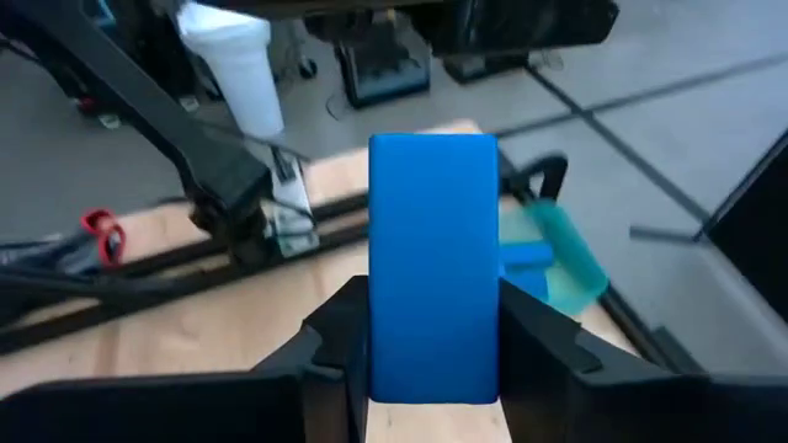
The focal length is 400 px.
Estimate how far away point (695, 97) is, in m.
2.12
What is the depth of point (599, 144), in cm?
191.9
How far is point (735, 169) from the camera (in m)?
1.74
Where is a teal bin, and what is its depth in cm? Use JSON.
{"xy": [537, 222], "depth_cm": 50.5}
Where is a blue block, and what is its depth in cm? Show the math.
Position in the image: (434, 171)
Edges: (434, 135), (434, 403)
Apparent size = 403 - 135 = 268 px
Physical size ≈ 6.0 cm
Distance from the camera = focal length × physical size / apparent size = 400 × 6.0 / 268 = 9.0 cm
